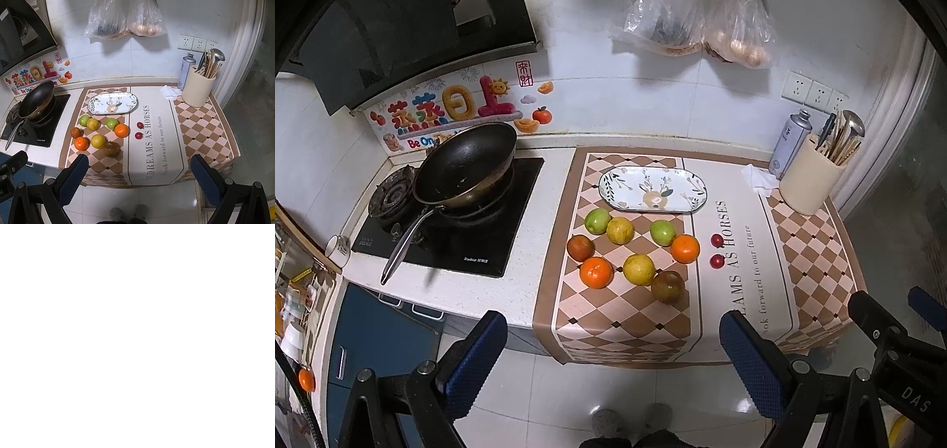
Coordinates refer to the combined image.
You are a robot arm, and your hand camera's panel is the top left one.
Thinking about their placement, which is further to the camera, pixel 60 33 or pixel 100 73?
pixel 100 73

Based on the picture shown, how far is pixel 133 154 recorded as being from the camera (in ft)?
1.569

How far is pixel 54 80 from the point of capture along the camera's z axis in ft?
2.386

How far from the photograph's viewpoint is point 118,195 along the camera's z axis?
968mm

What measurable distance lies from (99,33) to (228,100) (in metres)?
0.848

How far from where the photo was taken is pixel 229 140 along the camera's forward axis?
1.596 ft

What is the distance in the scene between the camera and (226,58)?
58.3 cm

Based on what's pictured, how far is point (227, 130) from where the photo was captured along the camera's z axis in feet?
1.723

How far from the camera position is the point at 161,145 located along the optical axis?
501 mm

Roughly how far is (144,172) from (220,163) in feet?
1.234

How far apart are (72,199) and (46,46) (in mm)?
1356

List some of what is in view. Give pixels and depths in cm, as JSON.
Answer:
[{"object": "cream utensil holder", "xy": [198, 88], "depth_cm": 55.2}, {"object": "spray can", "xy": [186, 70], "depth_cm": 62.2}, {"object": "crumpled white cloth", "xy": [170, 92], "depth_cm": 70.5}]

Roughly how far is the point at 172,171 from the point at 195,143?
16.8 cm

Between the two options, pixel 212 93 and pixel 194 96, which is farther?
pixel 212 93

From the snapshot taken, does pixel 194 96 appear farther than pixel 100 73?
No

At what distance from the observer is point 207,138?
0.508m

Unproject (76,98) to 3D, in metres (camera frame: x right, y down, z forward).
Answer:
(-0.396, -0.091, 0.718)

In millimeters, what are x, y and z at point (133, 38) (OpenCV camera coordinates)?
(-22, -391, 572)
